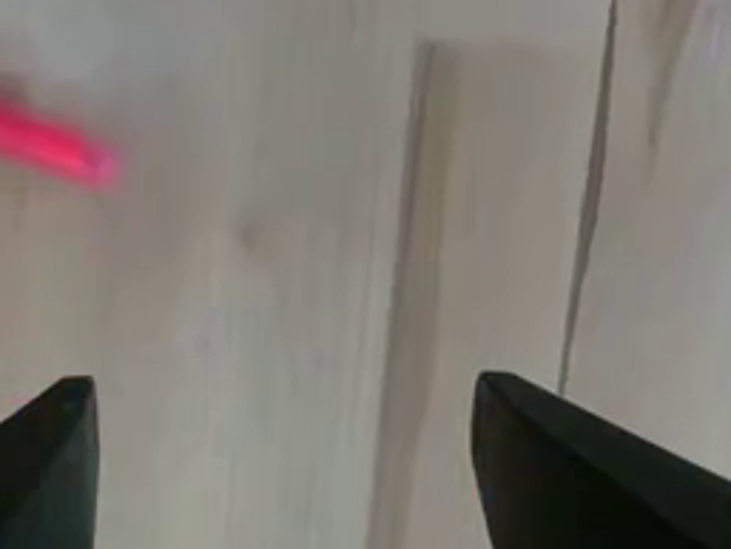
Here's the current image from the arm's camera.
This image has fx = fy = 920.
Estimate the camera's range to the surface at (248,419).
A) 136 mm
B) 81 mm
C) 48 mm
D) 228 mm
D
Is it the case that the surface at (587,189) is closer to the camera than the surface at (527,479)?
A) No
B) Yes
A
How far from the camera would you say the surface at (570,490) is?
A) 90 mm
B) 128 mm
A
what is distance of the surface at (328,516) to the camera
A) 238 mm
B) 463 mm
A
From this vantage point, how far off is the surface at (442,374)?
A) 80 mm
B) 115 mm
C) 164 mm
D) 234 mm
D
Q: distance between the surface at (166,396) and the surface at (328,516)?
A) 33 mm
B) 52 mm
B
Looking at this photo, what's the depth of the surface at (166,396)?
A) 224 mm
B) 851 mm
C) 436 mm
A
